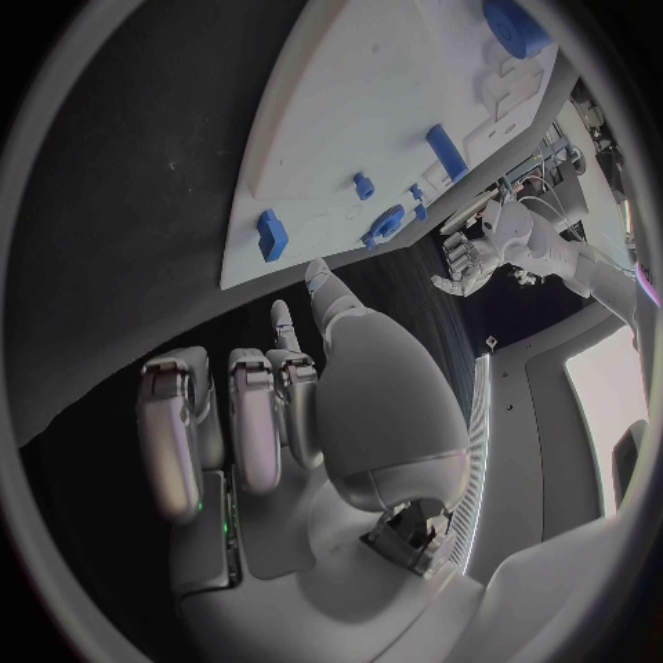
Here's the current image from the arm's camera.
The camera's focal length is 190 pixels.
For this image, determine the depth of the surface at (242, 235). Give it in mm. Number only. 130
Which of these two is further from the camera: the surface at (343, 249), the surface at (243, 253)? surface at (343, 249)
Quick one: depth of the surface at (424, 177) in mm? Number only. 195
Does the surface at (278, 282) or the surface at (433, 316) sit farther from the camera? surface at (433, 316)
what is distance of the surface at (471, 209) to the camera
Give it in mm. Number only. 1249
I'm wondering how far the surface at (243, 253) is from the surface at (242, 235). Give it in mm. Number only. 24
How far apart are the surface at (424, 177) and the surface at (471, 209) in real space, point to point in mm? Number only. 1753
